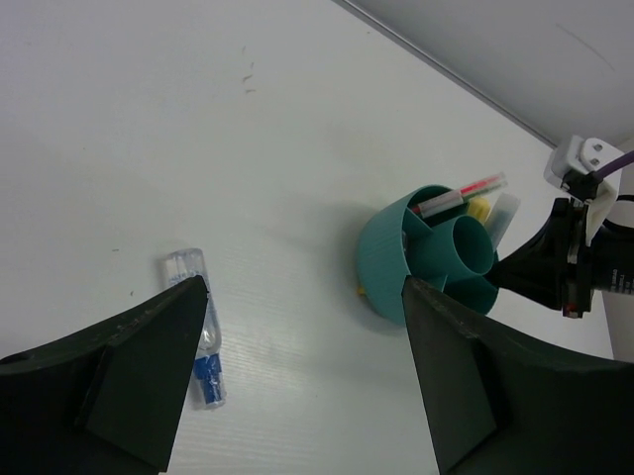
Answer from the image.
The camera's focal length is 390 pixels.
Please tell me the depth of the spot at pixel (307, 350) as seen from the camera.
15.1 inches
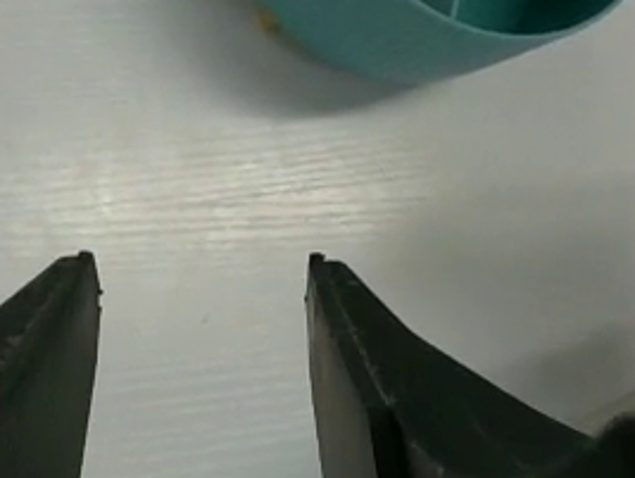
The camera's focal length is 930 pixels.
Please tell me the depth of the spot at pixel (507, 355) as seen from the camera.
15.9 inches
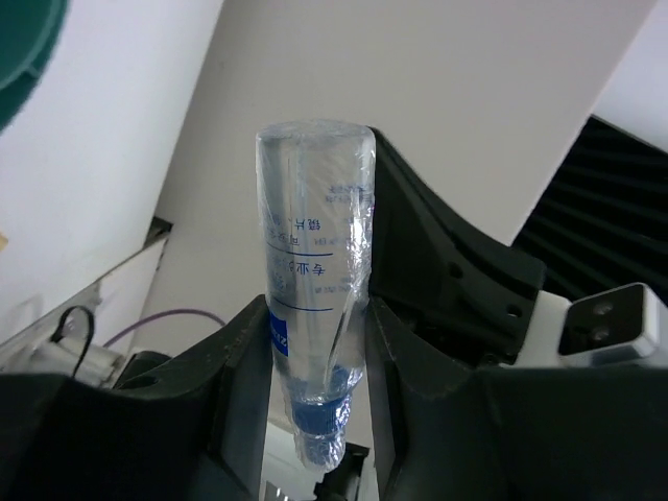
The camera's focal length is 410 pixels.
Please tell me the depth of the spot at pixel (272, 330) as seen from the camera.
5.2 inches
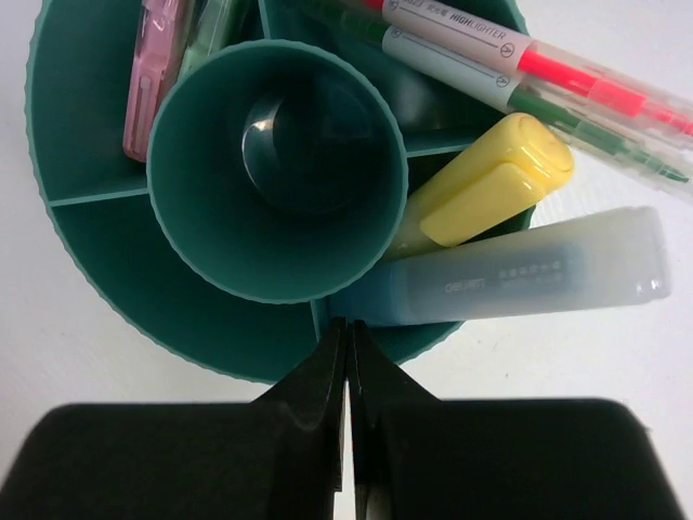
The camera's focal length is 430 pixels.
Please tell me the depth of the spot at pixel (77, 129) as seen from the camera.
5.2 inches
